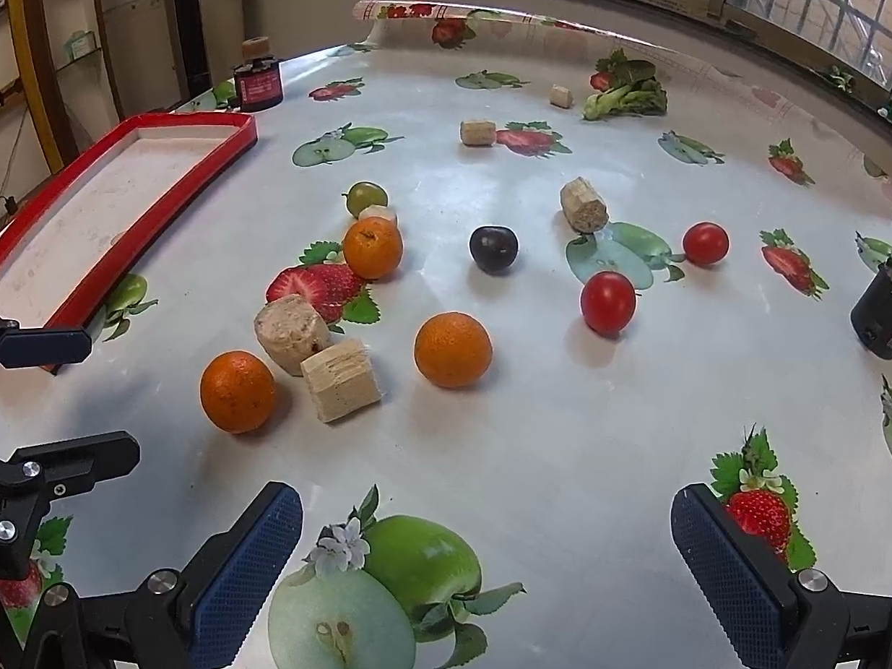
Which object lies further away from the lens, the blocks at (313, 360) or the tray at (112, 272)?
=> tray
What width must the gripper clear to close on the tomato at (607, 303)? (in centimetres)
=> 3.1
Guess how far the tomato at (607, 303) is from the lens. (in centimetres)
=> 22.3
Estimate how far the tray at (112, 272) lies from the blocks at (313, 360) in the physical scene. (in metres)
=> 0.197
